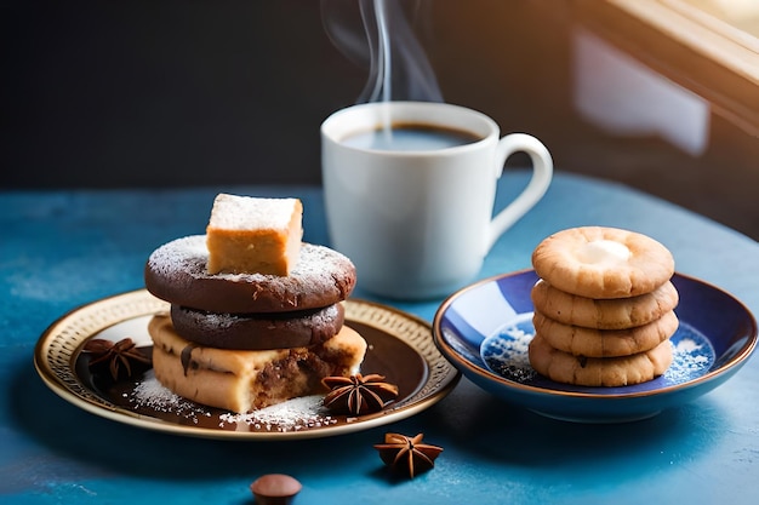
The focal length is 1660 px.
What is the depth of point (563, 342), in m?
0.71
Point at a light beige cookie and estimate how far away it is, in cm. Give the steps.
Location: (247, 367)
Opposite edges: (153, 369), (359, 365)
Apparent size = √((359 − 153)² + (369 − 365)²) = 206 px
Real size ≈ 8.9 cm
Distance from the camera = focal length × real size ÷ apparent size = 1660 × 8.9 ÷ 206 = 71.7 cm
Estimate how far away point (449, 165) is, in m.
0.84
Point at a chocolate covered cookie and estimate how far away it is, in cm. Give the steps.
Location: (258, 327)
Opposite edges: (173, 327), (341, 327)
Apparent size = 341 − 173 = 168 px
Real size ≈ 7.2 cm
Distance from the camera = focal length × real size ÷ apparent size = 1660 × 7.2 ÷ 168 = 71.1 cm
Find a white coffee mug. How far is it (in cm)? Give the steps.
Location: (421, 196)
Opposite edges: (326, 211), (552, 174)
Apparent size = √((552 − 326)² + (211 − 174)²) = 229 px
Real size ≈ 11.8 cm
Distance from the camera = focal length × real size ÷ apparent size = 1660 × 11.8 ÷ 229 = 85.5 cm
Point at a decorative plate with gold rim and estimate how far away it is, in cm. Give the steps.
Location: (281, 420)
Opposite edges: (38, 369), (456, 380)
Apparent size = √((456 − 38)² + (380 − 369)²) = 418 px
Real size ≈ 18.5 cm
Distance from the camera = focal length × real size ÷ apparent size = 1660 × 18.5 ÷ 418 = 73.5 cm
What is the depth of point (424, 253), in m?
0.86
